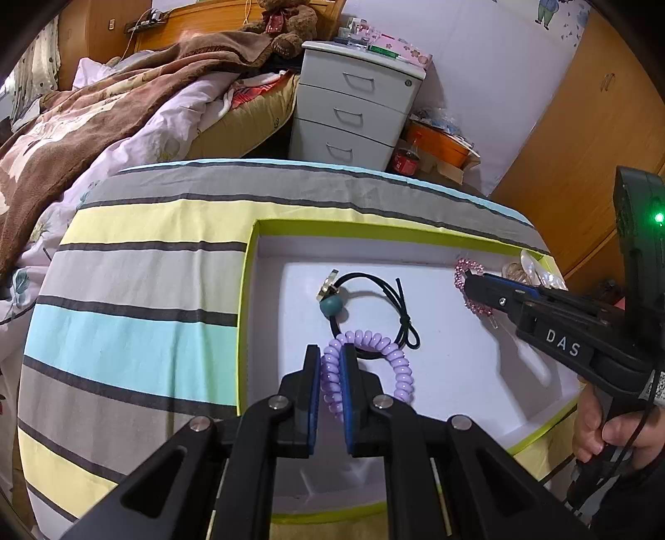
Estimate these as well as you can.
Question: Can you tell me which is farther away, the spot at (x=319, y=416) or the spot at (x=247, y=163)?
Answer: The spot at (x=247, y=163).

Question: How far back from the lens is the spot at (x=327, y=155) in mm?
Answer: 883 mm.

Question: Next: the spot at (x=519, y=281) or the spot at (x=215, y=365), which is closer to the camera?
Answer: The spot at (x=215, y=365).

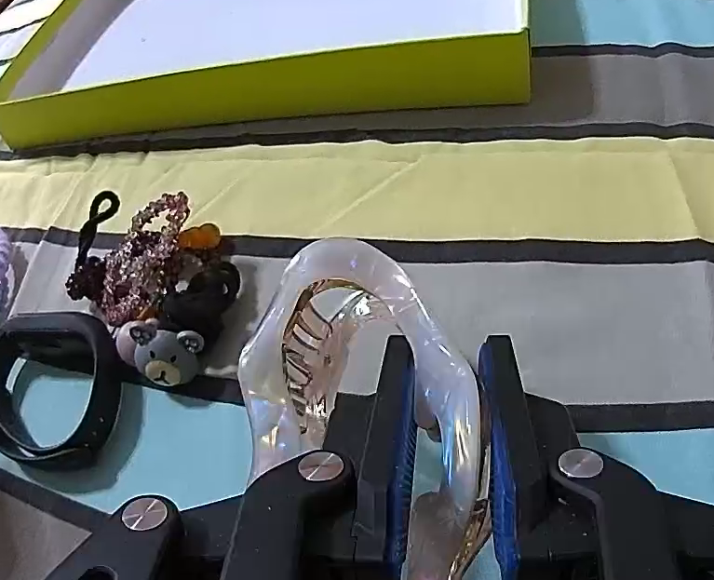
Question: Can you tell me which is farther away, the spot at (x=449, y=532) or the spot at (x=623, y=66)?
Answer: The spot at (x=623, y=66).

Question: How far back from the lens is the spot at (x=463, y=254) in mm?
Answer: 173 mm.

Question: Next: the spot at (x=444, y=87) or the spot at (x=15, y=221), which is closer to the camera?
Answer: The spot at (x=444, y=87).

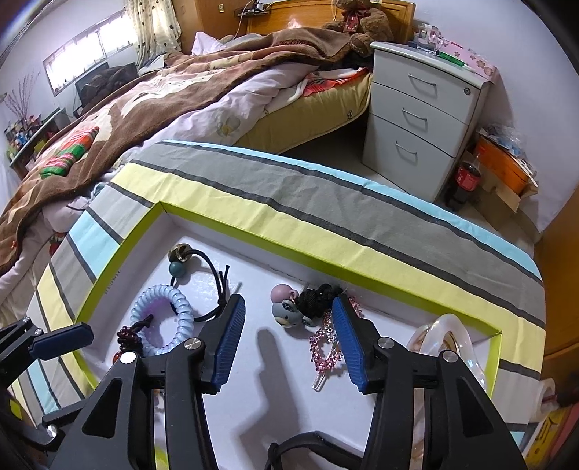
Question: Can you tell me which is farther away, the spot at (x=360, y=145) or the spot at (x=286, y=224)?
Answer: The spot at (x=360, y=145).

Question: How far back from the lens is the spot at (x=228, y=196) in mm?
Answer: 206 mm.

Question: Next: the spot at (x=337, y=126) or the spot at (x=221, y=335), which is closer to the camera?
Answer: The spot at (x=221, y=335).

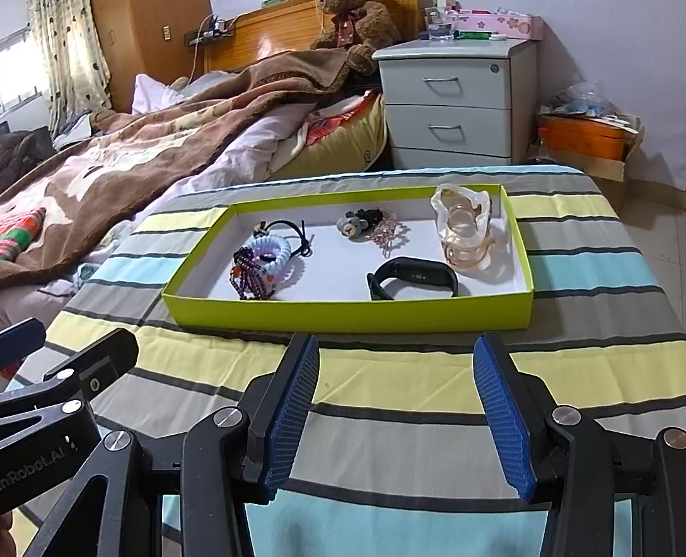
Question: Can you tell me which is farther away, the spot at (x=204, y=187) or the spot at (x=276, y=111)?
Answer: The spot at (x=276, y=111).

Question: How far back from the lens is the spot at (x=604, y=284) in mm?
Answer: 244 mm.

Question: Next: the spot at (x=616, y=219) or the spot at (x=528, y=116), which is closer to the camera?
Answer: The spot at (x=616, y=219).

